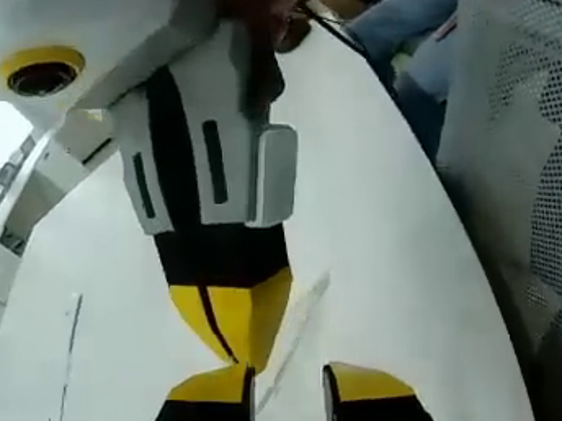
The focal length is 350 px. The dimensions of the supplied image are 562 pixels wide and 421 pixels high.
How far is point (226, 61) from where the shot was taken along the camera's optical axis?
96 mm

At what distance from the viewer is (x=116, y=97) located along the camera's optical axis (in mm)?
124

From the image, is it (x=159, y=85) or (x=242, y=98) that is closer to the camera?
(x=242, y=98)

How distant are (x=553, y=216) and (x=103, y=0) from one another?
24.5 centimetres

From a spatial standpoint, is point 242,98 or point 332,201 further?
point 332,201

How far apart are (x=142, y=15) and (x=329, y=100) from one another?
0.390 metres

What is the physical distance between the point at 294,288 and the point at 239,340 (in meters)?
0.183

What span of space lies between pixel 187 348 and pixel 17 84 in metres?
0.316

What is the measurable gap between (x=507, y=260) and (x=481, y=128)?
0.102 meters

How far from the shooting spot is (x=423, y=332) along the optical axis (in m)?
0.220

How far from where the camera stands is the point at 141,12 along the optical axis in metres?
0.074

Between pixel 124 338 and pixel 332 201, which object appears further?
pixel 124 338

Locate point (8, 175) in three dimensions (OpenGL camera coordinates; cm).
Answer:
(-350.7, 43.6, -343.6)

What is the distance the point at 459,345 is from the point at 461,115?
0.174 meters

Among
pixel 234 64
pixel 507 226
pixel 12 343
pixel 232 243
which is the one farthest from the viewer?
pixel 12 343

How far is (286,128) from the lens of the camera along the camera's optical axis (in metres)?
0.106

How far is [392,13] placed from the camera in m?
0.795

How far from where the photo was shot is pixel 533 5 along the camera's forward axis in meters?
0.132

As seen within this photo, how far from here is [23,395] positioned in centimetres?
48.0

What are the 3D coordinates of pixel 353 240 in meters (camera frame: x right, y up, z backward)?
(0.064, -0.027, -0.299)

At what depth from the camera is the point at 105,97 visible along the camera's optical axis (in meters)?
0.118

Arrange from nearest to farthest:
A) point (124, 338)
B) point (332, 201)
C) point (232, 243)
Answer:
point (232, 243) < point (332, 201) < point (124, 338)

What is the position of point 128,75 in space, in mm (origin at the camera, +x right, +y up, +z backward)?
(-53, 47, -106)
